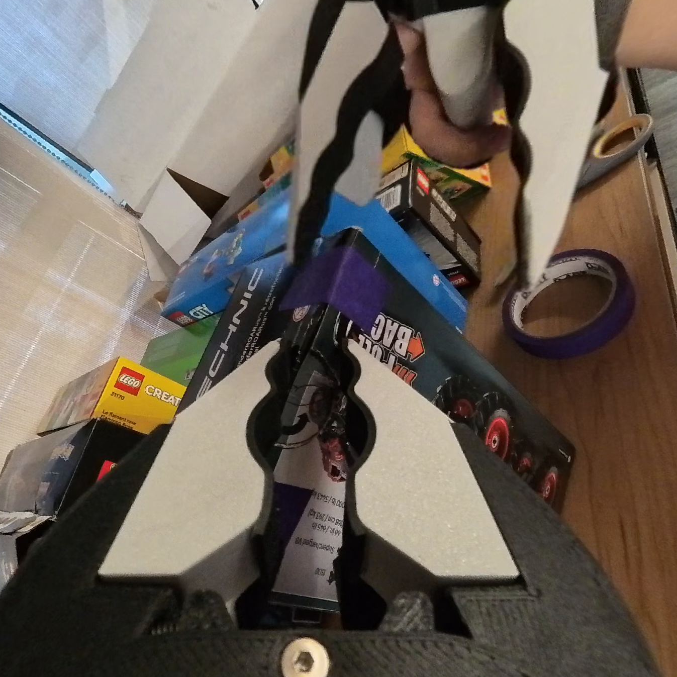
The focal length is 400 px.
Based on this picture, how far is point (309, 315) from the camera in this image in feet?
0.506

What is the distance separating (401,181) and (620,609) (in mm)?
385

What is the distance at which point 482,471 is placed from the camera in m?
0.081

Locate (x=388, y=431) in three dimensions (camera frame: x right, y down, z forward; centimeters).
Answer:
(1.1, 2.2, 9.1)

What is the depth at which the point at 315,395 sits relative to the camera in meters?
0.146

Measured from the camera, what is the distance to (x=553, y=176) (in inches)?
5.15

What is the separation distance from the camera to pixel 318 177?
0.166m

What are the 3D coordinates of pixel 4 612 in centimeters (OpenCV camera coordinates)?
(-4.9, 4.0, 5.2)

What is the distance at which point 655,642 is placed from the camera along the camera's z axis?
227mm

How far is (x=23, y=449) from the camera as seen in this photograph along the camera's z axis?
0.403 meters

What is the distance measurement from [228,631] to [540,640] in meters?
0.043

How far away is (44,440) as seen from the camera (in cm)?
36.2

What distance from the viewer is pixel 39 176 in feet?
1.927

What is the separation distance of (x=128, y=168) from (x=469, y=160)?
1.791ft

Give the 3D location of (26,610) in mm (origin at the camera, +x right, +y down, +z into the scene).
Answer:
(-46, 40, 53)
